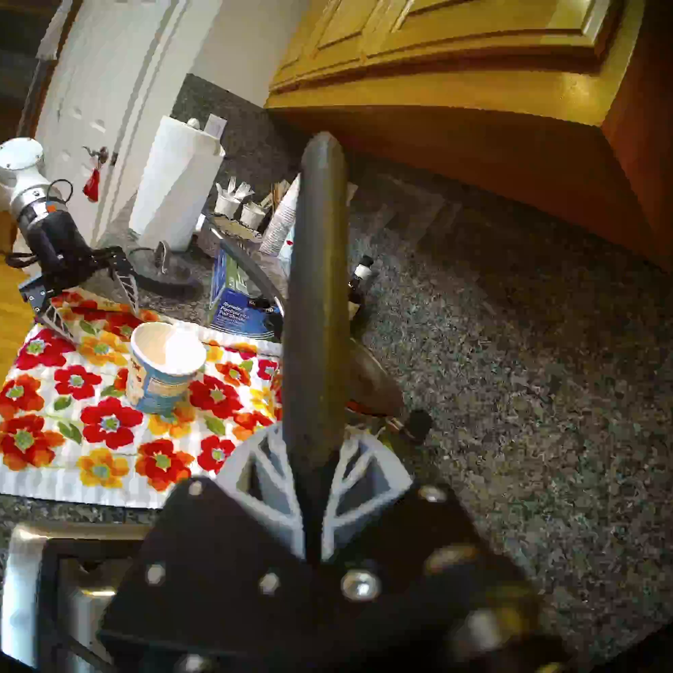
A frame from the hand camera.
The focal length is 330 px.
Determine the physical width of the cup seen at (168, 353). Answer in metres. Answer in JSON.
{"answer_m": 0.081}
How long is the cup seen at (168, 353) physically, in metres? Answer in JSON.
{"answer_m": 0.113}
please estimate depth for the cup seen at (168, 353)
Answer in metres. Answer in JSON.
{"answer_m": 0.405}
